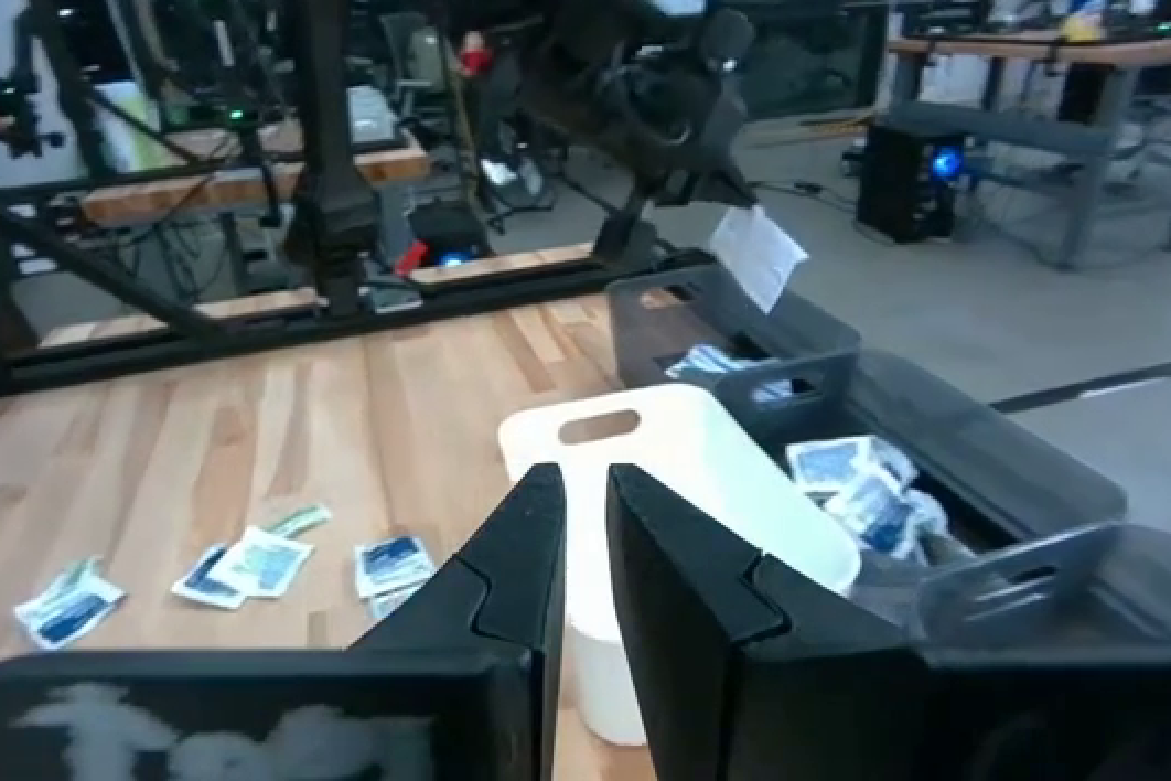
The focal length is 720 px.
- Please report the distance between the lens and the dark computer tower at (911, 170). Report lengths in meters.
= 3.016
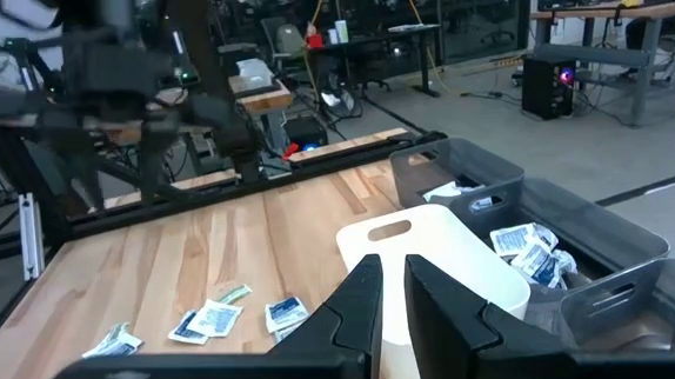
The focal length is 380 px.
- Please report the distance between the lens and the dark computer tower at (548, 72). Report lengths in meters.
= 3.012
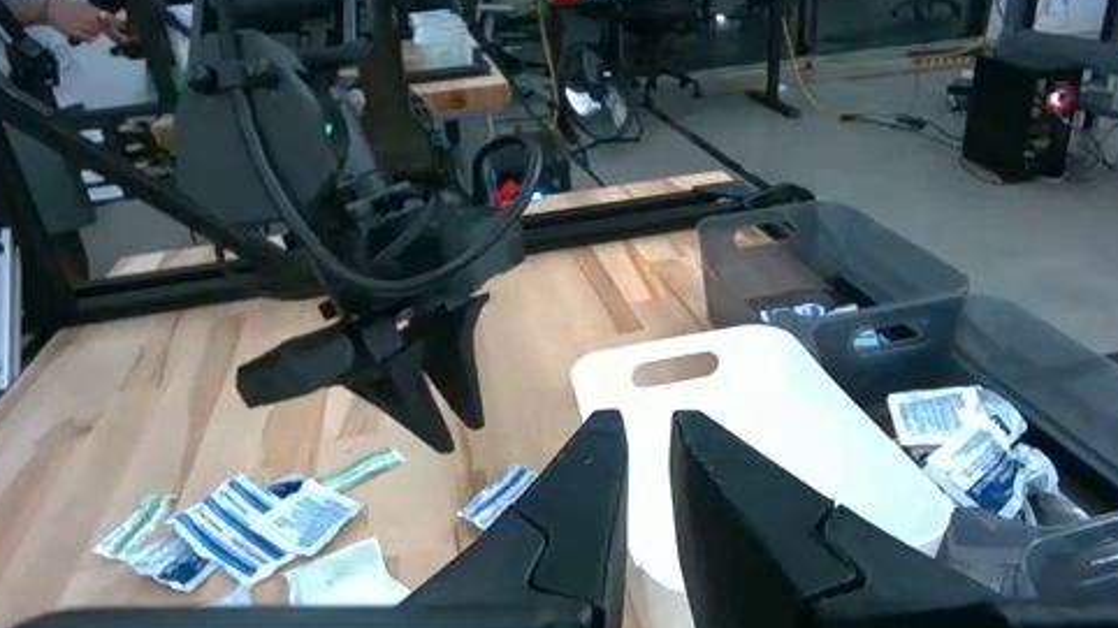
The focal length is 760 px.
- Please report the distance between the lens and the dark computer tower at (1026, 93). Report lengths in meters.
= 2.931
